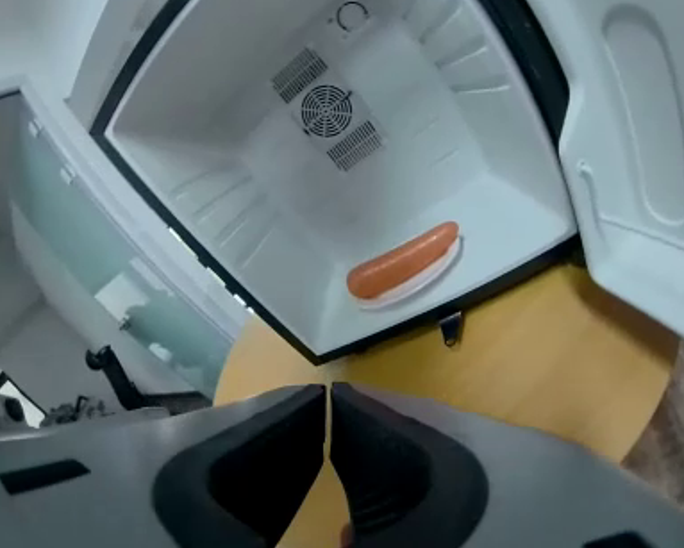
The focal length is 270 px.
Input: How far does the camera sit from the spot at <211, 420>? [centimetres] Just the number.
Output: 7.3
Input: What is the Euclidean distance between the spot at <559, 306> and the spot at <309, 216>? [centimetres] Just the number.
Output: 41.3
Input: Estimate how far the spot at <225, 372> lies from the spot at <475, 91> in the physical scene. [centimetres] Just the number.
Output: 77.4
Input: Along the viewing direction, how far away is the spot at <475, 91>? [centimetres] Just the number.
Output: 26.1
